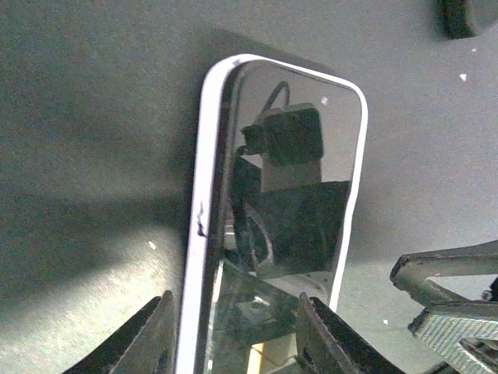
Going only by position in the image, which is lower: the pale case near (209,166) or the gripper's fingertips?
the gripper's fingertips
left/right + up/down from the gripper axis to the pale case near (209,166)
left 1.0 cm, up 3.3 cm
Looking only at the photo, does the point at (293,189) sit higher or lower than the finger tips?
higher
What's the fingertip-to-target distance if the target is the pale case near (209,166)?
5.1 cm
